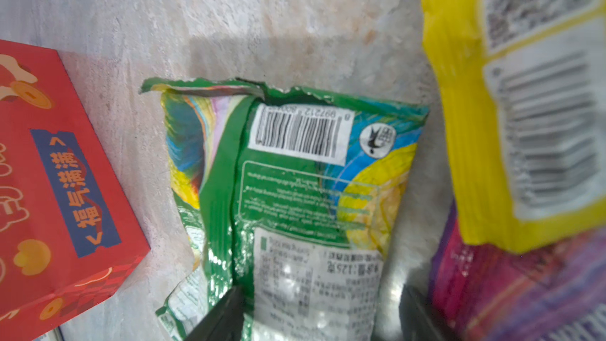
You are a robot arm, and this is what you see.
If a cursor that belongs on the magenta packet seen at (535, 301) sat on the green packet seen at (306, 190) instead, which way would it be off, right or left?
Left
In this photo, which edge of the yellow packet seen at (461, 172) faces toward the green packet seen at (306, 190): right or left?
Left
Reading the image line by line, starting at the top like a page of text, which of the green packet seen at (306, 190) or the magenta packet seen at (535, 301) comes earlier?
The green packet
